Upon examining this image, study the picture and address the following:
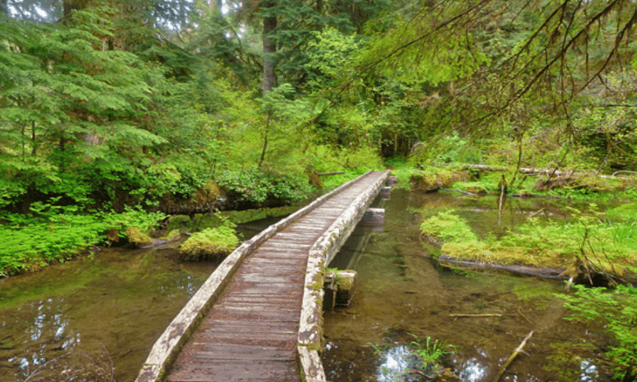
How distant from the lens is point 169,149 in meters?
10.8

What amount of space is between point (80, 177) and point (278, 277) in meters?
7.22

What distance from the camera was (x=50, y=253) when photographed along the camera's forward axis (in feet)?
25.4

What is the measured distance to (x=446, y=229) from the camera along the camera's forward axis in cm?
1035

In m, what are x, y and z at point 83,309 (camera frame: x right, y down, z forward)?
(-4.26, 2.16, 5.93)

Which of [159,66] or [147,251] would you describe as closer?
[147,251]

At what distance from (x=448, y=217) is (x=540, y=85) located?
8678 mm

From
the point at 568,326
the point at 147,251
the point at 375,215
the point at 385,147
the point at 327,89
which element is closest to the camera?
the point at 327,89

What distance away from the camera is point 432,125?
11.9 ft

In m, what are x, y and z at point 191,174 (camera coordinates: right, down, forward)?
(-4.55, -0.59, 11.66)

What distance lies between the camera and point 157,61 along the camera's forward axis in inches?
573

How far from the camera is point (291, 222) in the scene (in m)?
9.37

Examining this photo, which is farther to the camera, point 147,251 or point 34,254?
point 147,251

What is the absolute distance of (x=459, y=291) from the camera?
23.1ft

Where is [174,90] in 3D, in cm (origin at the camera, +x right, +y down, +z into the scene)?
(-466, -324, 1054)

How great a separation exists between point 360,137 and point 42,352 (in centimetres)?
2525

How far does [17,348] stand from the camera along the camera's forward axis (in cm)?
473

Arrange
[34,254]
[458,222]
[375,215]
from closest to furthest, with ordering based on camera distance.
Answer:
1. [34,254]
2. [458,222]
3. [375,215]

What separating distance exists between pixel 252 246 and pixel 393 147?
30951 mm

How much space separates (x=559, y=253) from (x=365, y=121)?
67.4ft

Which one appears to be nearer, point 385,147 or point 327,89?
point 327,89

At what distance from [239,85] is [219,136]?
11797mm

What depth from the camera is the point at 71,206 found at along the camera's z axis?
8945 mm
